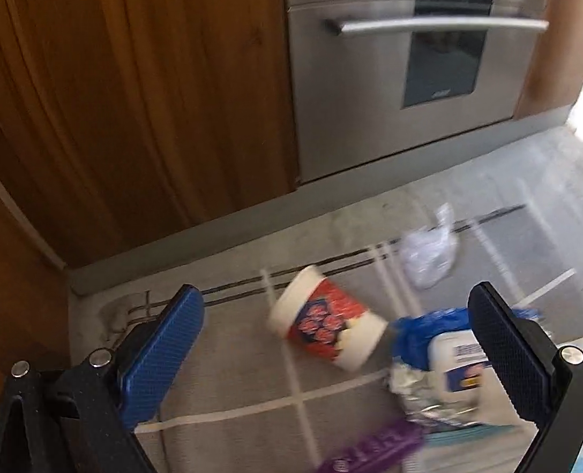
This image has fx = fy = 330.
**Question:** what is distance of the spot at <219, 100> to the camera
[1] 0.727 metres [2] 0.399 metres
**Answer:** [2]

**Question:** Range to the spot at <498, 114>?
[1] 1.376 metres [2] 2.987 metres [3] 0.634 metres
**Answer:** [3]

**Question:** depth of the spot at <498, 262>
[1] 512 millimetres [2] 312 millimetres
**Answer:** [2]

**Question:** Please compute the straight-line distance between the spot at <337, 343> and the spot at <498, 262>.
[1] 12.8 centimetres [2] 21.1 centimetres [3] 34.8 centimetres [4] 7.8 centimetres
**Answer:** [2]

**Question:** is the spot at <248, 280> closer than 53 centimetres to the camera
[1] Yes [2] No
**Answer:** [1]

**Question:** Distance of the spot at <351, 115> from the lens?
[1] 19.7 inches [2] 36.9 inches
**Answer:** [1]

